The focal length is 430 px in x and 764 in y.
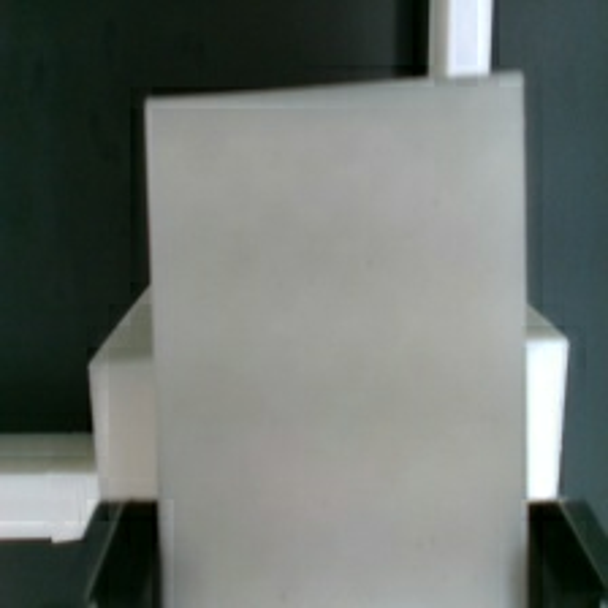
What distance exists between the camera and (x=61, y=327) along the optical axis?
0.789 feet

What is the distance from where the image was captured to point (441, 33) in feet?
0.688

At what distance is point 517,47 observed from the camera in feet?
0.750

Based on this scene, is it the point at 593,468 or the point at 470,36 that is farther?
the point at 593,468

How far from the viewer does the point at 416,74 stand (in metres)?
0.229

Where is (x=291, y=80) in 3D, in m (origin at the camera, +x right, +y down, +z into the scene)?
(-0.009, -0.065, 0.227)

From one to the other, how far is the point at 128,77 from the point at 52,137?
1.77 inches

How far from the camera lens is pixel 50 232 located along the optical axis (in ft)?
0.767

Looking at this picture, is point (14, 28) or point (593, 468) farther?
point (593, 468)

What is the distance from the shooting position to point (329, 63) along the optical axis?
0.226 meters

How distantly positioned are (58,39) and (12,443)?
12.9cm

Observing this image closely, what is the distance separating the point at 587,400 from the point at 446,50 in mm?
150

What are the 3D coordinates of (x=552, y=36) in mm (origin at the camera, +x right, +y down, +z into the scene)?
(130, -79, 229)

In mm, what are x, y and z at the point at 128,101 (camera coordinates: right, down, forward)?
(-94, -58, 226)

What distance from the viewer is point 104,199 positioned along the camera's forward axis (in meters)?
0.232

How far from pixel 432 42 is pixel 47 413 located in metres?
0.241

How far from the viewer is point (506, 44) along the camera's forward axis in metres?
0.228

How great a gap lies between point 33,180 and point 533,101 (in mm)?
269

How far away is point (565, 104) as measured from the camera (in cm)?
23.3

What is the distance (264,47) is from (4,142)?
0.463 feet
